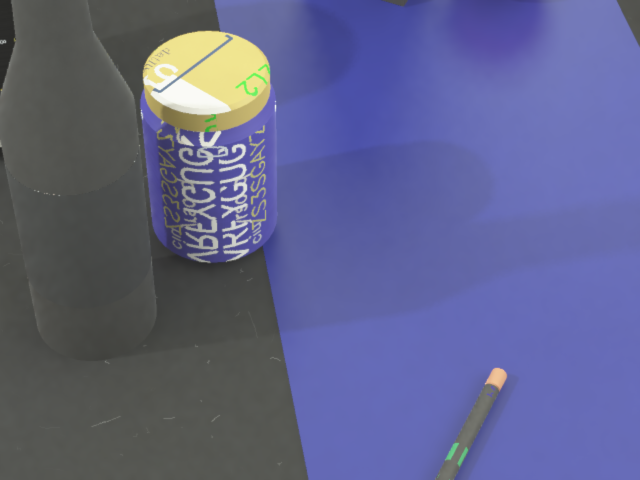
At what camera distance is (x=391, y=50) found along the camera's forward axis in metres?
0.885

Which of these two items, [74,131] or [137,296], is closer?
[74,131]

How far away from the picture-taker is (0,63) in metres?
0.762

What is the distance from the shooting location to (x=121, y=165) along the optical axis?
2.107 ft

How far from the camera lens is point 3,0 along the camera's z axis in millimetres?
734

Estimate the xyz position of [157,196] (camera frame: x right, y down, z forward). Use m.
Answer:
(-0.082, -0.022, 0.742)

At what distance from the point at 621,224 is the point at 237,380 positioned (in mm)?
227

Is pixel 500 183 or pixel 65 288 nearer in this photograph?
pixel 65 288

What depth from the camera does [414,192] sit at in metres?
0.803

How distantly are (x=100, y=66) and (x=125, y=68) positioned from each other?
25.8cm

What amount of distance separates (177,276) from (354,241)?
0.095m

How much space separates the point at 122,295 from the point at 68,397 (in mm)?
57

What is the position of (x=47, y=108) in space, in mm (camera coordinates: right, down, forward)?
(-113, -54, 611)

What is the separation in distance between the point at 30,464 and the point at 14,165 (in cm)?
14.2

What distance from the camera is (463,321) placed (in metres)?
0.741

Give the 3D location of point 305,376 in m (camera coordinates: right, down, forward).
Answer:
(-0.007, 0.066, 0.716)

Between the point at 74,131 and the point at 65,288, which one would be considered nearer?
the point at 74,131

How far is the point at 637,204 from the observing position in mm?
799

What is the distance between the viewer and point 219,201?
2.383 ft

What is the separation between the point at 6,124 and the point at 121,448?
16.3 centimetres

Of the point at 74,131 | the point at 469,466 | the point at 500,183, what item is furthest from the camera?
the point at 500,183

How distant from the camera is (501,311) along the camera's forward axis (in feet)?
2.448

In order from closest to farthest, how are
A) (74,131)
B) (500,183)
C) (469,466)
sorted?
(74,131)
(469,466)
(500,183)
